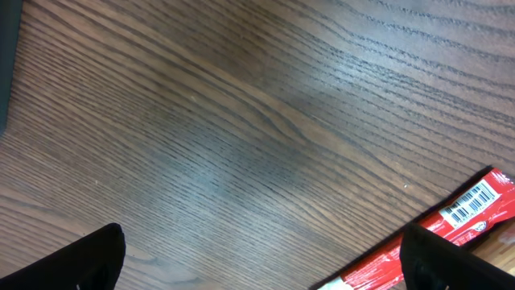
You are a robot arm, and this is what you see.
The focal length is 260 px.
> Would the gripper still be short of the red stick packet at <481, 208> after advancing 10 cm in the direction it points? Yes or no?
No.
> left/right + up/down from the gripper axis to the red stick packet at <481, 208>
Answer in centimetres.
right 14, then down 4
